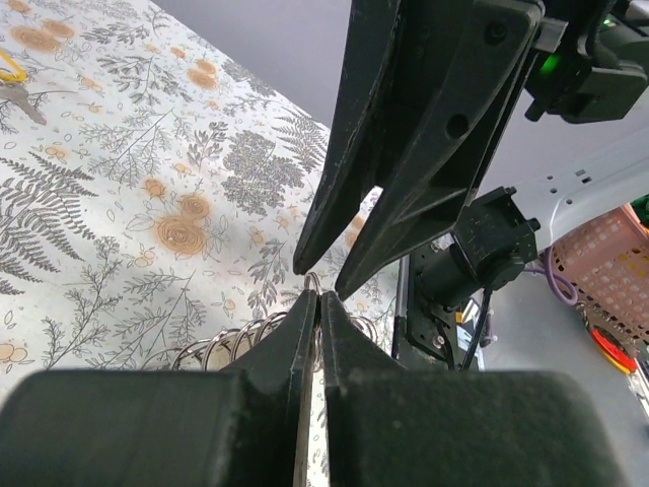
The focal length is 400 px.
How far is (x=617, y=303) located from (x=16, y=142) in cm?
92.5

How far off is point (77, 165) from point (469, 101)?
32.3 centimetres

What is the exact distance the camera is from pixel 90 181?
328 mm

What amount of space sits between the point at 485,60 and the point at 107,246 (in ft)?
0.93

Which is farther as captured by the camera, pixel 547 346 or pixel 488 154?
pixel 547 346

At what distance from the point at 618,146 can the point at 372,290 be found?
0.28 metres

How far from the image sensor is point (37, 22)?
41.1 cm

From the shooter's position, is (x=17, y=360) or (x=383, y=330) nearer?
(x=17, y=360)

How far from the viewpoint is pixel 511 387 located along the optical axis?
3.3cm

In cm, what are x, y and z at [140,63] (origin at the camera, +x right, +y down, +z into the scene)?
(-22.4, -22.3, 47.0)

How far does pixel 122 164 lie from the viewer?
1.174 ft

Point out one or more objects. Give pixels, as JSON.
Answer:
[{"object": "keyring", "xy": [312, 278]}]

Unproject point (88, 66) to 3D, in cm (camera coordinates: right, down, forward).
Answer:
(-25.3, -19.4, 41.4)

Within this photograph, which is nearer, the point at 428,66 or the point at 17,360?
the point at 428,66

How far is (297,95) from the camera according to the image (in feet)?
2.21

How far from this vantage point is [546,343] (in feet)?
1.97

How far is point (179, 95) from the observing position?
0.47 meters

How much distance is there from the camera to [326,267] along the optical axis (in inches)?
16.89
